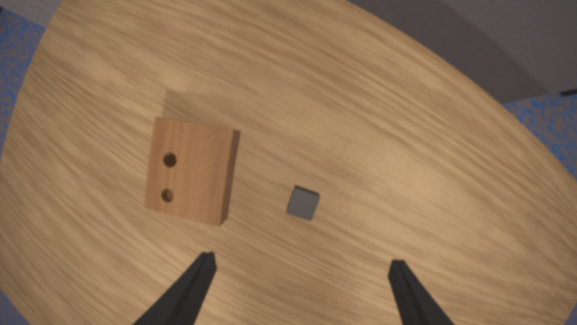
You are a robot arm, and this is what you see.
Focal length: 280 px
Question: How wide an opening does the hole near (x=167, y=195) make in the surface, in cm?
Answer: 1.2 cm.

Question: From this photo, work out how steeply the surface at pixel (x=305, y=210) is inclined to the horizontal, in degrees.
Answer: 0 deg.

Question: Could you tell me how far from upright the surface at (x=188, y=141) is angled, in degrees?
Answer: 90 deg.

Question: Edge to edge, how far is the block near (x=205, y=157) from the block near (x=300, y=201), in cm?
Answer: 5.0 cm.

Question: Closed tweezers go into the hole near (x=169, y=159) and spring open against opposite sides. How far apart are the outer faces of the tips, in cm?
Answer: 1.3 cm.

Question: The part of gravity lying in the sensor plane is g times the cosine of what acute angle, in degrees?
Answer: 87 deg.

